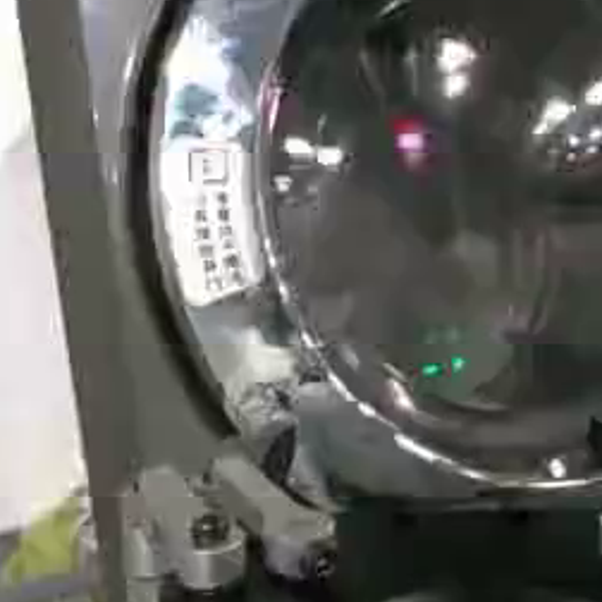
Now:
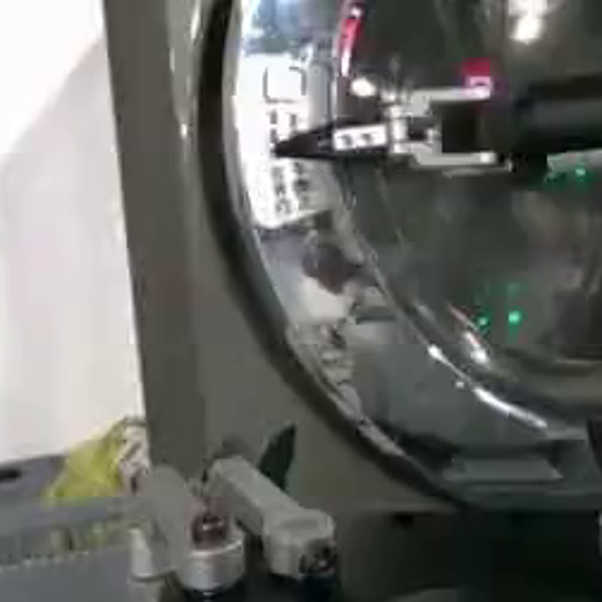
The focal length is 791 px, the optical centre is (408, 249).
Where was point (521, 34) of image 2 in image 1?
[448, 90]
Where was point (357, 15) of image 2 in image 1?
[277, 92]
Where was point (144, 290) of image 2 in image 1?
[84, 367]
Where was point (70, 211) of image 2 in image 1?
[14, 280]
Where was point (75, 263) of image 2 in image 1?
[21, 333]
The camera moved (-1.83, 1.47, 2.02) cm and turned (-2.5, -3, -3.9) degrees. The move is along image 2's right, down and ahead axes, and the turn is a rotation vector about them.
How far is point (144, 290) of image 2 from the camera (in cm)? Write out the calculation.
Match in image 1: (84, 367)
Lens distortion: small
Corrected for the turn = (84, 367) rotated by (2.5, 3, 3.9) degrees = (127, 310)
Shift in y = 310 − 290 = 20 px
Pixels from centre = 310 − 249 = 61 px
Depth = (focal length × move down − pixels from centre × move ahead) ÷ shift = (791 × 1.47 − 61 × 2.02) ÷ 20 = (1162.77 − 123.22) ÷ 20 = 1039.55 ÷ 20 = 52.0 cm
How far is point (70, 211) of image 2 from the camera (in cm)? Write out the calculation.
Match in image 1: (14, 280)
Lens distortion: small
Corrected for the turn = (14, 280) rotated by (2.5, 3, 3.9) degrees = (64, 220)
Shift in y = 220 − 211 = 9 px, too small to triangulate
Estimated depth ≈ 128.4 cm
